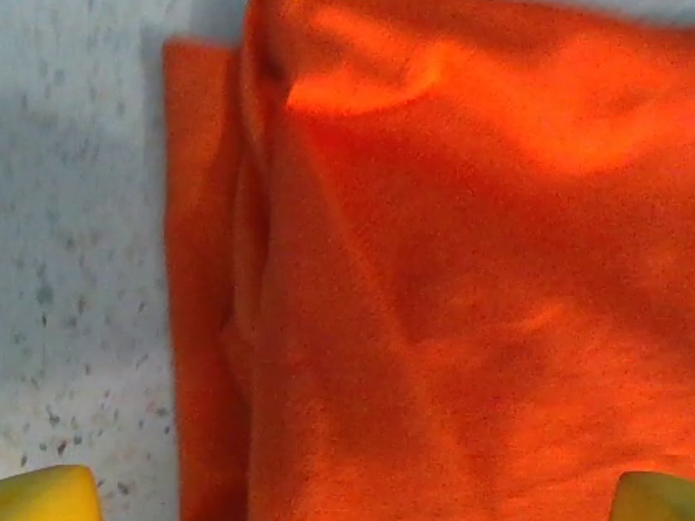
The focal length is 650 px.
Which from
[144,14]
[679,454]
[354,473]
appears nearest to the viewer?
[354,473]

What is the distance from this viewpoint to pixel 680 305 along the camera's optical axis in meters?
0.174

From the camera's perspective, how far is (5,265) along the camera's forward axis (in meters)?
0.163

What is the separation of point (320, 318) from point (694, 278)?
0.108m

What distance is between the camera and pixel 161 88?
0.590ft

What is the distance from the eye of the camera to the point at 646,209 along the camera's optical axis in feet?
0.600

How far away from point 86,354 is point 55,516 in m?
0.090

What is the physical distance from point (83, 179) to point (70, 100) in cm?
2.2

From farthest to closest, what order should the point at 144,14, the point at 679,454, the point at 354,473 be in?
the point at 144,14
the point at 679,454
the point at 354,473

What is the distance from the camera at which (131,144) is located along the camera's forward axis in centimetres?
17.6

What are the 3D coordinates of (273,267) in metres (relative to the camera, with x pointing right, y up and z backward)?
(-0.017, -0.002, -0.150)

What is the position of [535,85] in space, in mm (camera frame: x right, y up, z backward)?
(50, 47, -174)

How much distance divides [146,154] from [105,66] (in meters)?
0.027

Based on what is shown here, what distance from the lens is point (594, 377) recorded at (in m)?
0.159

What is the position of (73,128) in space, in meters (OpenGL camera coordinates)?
(-0.074, 0.036, -0.172)

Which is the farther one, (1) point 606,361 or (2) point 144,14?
(2) point 144,14

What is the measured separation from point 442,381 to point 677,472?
0.215ft

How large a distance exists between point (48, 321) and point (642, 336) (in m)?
0.153

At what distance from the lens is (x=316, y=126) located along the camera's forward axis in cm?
16.4

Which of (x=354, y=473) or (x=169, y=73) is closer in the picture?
(x=354, y=473)

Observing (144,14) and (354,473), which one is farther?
(144,14)

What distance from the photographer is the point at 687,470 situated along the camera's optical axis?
6.26 inches

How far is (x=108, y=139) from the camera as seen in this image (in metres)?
0.174
